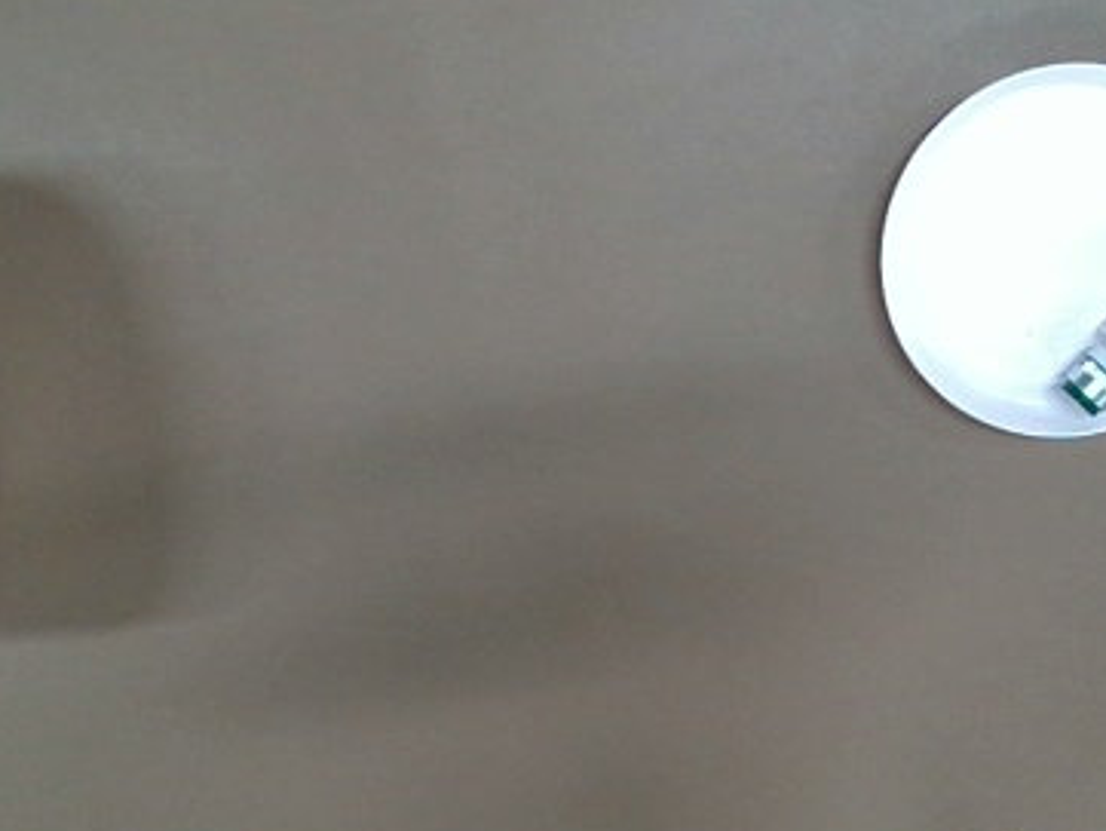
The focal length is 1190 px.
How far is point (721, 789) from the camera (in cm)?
67.3
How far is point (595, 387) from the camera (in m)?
0.63
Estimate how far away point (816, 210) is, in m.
0.60
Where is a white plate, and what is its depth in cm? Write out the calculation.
Position in the image: (1079, 182)
Endpoints: (1069, 65), (1069, 436)
Size in pixels = 436 - 65 = 371 px
Actual size ≈ 18.3 cm
Depth = focal length · actual size / size in pixels = 1190 · 18.3 / 371 = 58.7 cm
